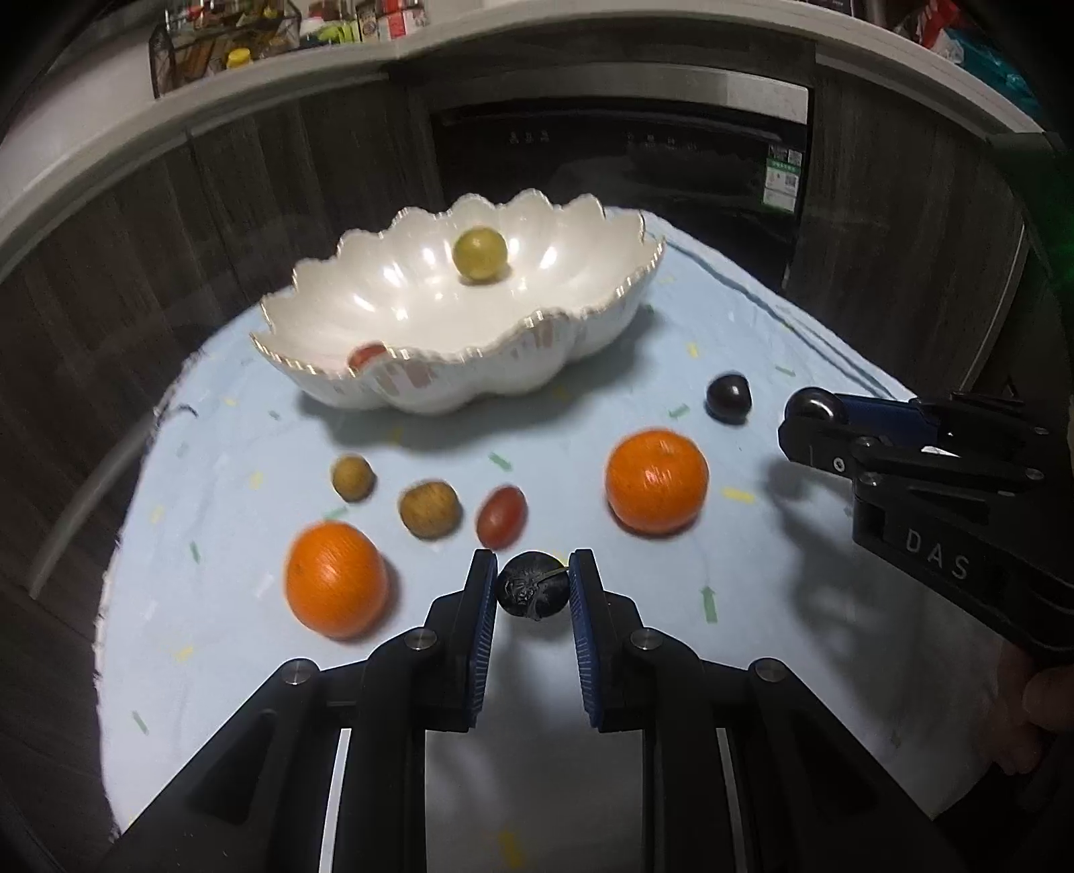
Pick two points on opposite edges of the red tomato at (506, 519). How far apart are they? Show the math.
Physical span ≈ 2.0 cm
Endpoints: (481, 507), (523, 528)
Span in pixels = √((523 − 481)² + (528 − 507)²) = 47 px
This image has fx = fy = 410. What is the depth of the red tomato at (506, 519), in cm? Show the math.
Depth = focal length × physical span / span in pixels = 410 × 2.0 / 47 = 17.4 cm
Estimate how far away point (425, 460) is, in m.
0.215
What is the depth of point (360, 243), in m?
0.324
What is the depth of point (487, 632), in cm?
9.0
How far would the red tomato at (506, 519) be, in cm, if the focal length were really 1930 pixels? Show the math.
Depth = focal length × physical span / span in pixels = 1930 × 2.0 / 47 = 82.1 cm
